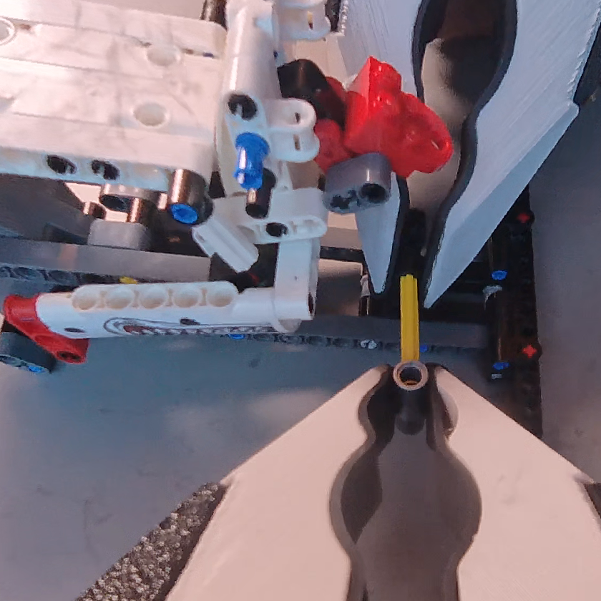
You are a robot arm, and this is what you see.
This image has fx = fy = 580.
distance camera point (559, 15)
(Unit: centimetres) 14.7 cm
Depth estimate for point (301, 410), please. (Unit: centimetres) 18.1 cm
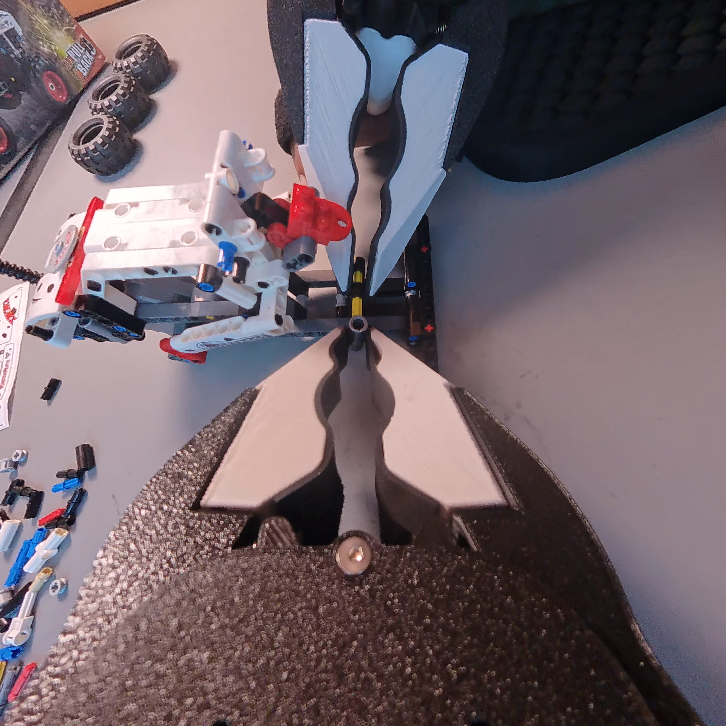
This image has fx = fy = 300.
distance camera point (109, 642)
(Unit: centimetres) 4.2 cm
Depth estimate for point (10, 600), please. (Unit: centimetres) 17.0 cm
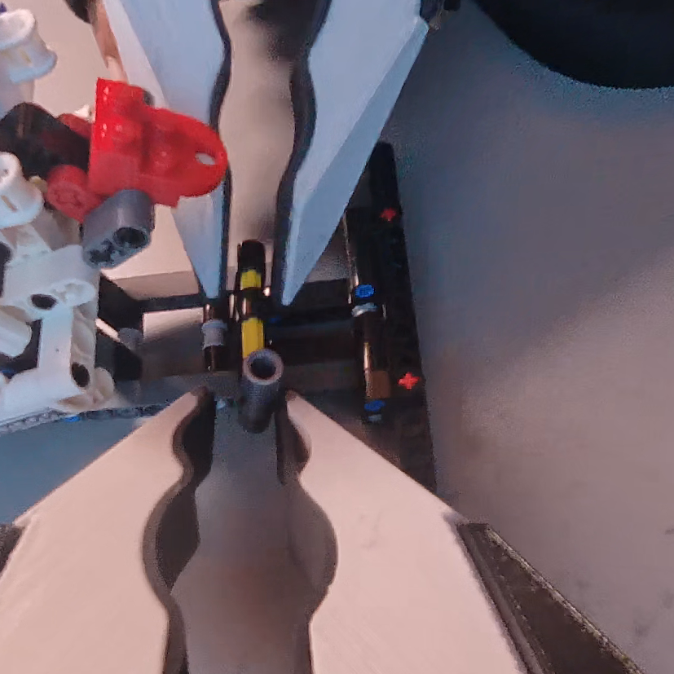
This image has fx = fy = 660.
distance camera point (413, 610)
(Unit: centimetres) 7.9 cm
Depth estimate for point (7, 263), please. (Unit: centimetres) 12.1 cm
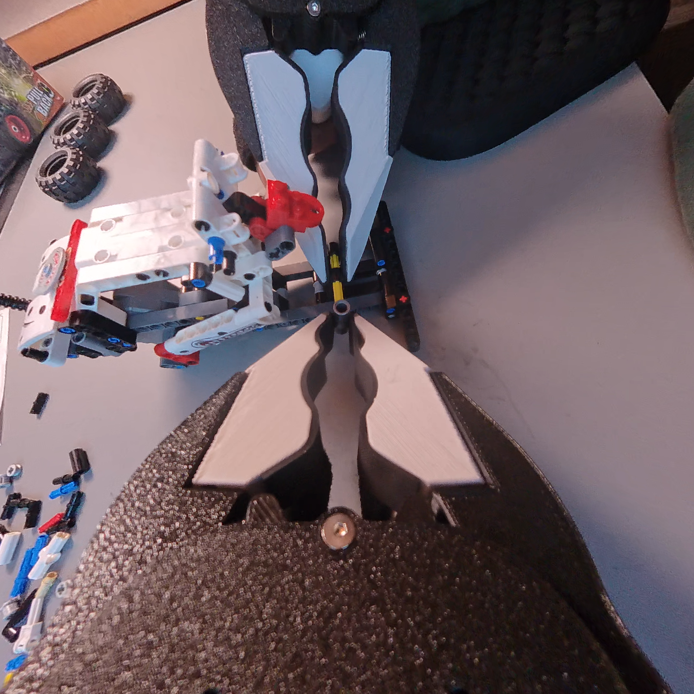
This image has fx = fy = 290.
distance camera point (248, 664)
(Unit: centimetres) 3.8 cm
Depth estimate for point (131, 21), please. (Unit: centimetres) 40.2 cm
